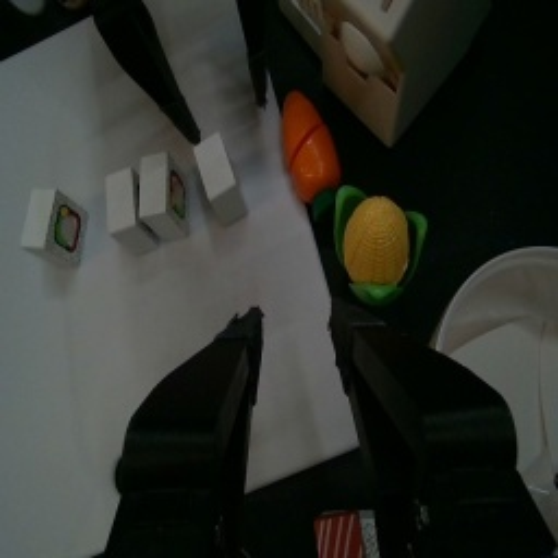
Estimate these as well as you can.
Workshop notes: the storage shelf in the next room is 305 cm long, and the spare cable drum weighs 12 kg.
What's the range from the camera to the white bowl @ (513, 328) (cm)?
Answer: Around 20.7 cm.
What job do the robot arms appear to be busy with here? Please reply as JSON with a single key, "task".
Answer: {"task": "handling or arranging small white blocks"}
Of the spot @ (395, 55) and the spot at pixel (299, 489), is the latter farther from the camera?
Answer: Yes.
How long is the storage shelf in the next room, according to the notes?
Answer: The storage shelf in the next room is 305 cm long.
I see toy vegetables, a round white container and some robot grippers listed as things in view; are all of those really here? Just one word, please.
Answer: Yes
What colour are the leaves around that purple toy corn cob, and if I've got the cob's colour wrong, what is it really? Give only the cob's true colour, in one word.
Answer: Yellow
